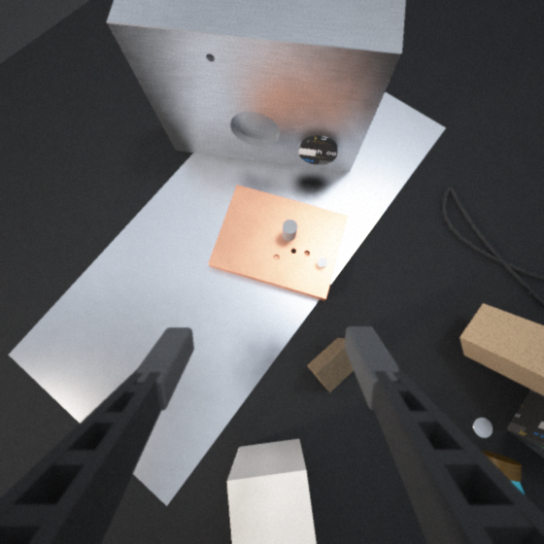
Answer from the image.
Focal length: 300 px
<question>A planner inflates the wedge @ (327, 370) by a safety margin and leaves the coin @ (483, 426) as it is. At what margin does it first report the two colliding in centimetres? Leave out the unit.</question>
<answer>12.2</answer>
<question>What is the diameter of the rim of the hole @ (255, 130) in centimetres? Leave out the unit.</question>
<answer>5.2</answer>
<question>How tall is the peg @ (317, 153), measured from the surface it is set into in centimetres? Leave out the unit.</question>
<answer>0.6</answer>
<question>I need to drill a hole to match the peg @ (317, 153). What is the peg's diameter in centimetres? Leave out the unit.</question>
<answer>4.2</answer>
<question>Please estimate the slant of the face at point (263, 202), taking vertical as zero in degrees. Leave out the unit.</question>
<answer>90</answer>
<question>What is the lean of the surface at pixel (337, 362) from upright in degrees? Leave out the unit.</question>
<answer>25</answer>
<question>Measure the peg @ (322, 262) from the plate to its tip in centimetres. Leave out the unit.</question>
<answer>0.8</answer>
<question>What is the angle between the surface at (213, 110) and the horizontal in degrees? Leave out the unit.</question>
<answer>90</answer>
